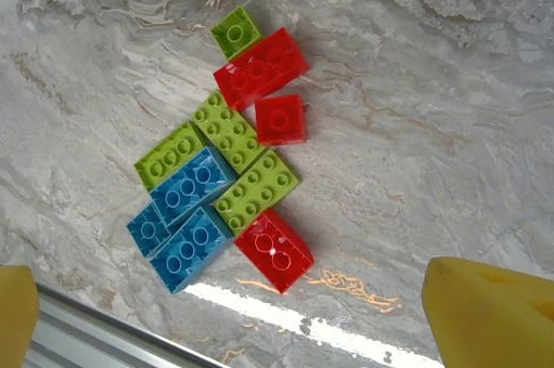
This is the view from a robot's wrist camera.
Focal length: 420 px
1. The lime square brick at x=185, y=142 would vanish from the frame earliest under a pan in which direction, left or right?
Right.
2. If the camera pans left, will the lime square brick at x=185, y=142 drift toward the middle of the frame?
Yes.
